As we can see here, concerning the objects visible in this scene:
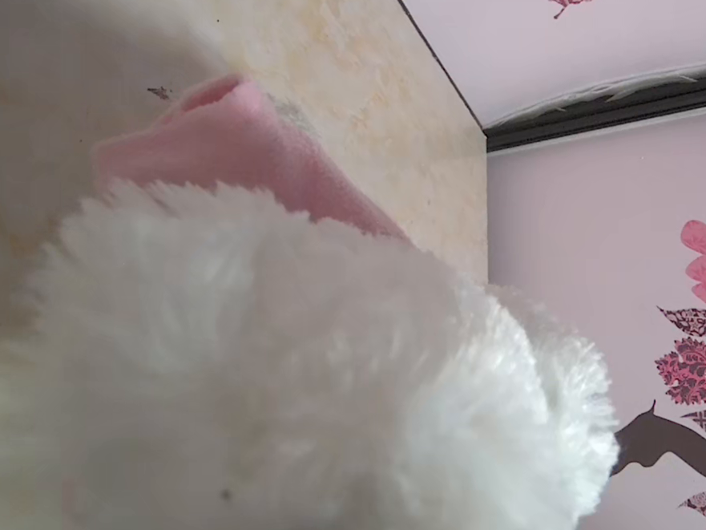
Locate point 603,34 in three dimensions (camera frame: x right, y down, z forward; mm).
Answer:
(364, -314, 722)

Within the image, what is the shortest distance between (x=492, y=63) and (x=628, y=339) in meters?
0.437

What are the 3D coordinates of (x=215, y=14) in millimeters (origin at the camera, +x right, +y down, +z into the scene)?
(-88, -158, 383)

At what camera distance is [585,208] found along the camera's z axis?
815 mm

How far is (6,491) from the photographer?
0.254 meters

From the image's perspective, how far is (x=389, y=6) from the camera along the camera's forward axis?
2.002 feet

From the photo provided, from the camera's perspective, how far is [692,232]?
2.345ft

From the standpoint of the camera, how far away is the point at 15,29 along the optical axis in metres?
0.277

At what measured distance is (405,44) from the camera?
635 millimetres

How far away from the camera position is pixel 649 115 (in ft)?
2.584

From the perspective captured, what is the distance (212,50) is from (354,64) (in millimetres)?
188

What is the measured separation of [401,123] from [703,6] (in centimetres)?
45.0

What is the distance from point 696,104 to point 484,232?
0.379 m

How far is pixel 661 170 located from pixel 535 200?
20.3 centimetres

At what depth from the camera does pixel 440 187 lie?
2.241ft

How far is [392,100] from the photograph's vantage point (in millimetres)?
594

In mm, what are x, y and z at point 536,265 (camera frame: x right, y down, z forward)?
(301, -1, 833)
